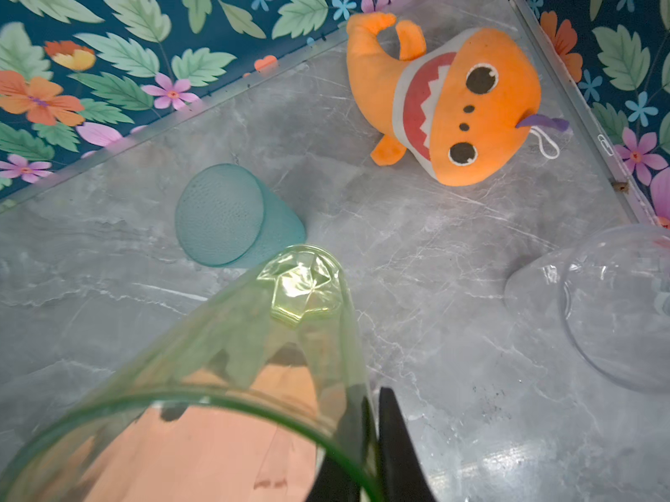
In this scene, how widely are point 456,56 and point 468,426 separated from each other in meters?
0.316

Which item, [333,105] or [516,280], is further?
[333,105]

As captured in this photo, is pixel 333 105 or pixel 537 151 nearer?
pixel 537 151

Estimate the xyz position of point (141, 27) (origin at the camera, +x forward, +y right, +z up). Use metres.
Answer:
(0.322, -0.208, 0.226)

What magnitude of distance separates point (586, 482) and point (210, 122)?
553mm

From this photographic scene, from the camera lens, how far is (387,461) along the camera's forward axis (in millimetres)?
60

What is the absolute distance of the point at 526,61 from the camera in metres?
0.210

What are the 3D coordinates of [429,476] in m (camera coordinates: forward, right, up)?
(0.272, 0.094, -0.206)

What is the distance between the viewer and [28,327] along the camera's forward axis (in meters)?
0.417

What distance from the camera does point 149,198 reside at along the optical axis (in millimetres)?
400

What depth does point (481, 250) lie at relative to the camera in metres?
0.285

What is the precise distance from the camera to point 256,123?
375mm

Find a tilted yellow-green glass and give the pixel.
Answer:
(252, 348)

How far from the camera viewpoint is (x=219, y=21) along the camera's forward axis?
0.337 meters

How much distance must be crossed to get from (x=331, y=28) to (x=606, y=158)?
1.250 feet

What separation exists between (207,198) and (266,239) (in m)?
0.058

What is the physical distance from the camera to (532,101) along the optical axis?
8.32 inches

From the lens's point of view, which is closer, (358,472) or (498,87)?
(358,472)
